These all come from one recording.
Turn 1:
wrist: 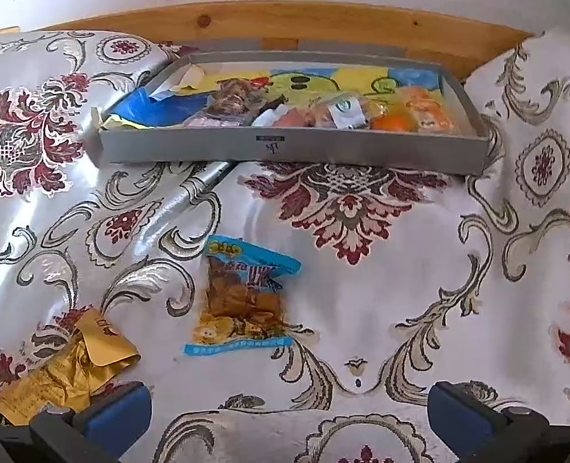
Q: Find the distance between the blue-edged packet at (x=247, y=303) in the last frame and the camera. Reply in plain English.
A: About 28 cm from the camera.
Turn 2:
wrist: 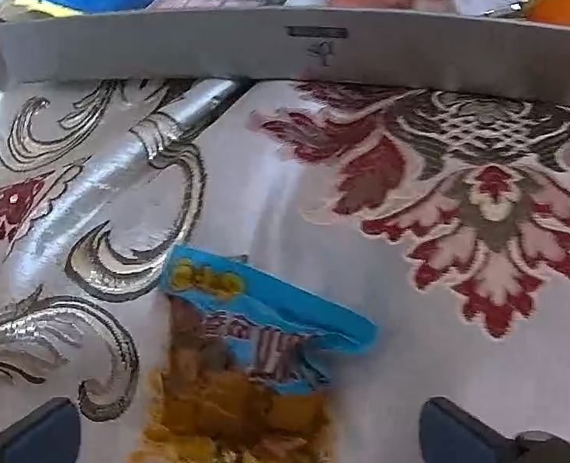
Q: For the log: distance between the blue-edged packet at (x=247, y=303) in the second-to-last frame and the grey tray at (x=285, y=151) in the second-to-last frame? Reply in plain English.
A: Around 14 cm.
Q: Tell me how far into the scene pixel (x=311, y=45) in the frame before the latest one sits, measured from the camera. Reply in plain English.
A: It's roughly 54 cm from the lens.
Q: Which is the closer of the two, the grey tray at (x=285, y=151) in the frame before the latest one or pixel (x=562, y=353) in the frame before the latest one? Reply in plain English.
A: Pixel (x=562, y=353) in the frame before the latest one, it seems.
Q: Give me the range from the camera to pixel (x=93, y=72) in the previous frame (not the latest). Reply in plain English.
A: About 44 cm from the camera.
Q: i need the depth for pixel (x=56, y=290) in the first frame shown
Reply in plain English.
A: About 29 cm from the camera.
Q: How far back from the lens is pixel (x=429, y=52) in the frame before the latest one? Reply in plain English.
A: 50 cm from the camera.
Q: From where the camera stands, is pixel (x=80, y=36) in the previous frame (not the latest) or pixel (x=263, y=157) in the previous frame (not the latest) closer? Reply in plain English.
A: Closer: pixel (x=263, y=157) in the previous frame (not the latest)
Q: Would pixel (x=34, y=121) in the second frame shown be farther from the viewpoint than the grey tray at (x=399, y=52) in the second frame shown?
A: Yes.
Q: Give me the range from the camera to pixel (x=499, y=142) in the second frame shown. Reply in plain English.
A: Pixel (x=499, y=142) in the second frame shown sits about 19 cm away.
